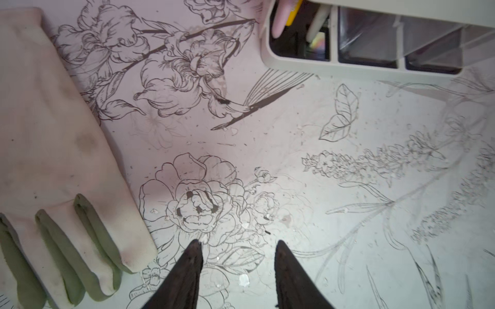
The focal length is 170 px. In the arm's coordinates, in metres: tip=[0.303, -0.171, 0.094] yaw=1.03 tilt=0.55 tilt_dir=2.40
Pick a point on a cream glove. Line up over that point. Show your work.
Cream glove: pixel (80, 239)
Spot straight below the gripper: (229, 210)
Gap right in the picture ≈ -0.130 m
Gap up in the picture ≈ -0.017 m
Picture right, in the arm's axes = (cos(yaw), sin(yaw)) = (cos(1.03), sin(1.03)) = (0.515, 0.857)
Picture up, in the arm's axes = (-sin(yaw), cos(yaw)) = (-0.857, 0.515)
Move = gap right × picture right + gap up × picture up = -0.130 × (0.515, 0.857) + (-0.017) × (-0.857, 0.515) = (-0.052, -0.120) m
New position = tip + move = (0.303, -0.171) + (-0.052, -0.120) = (0.251, -0.291) m
Length of the move = √((-0.052)² + (-0.120)²) = 0.131 m
Lined up to begin with (within 0.02 m)? 0.131 ≥ 0.02, so no
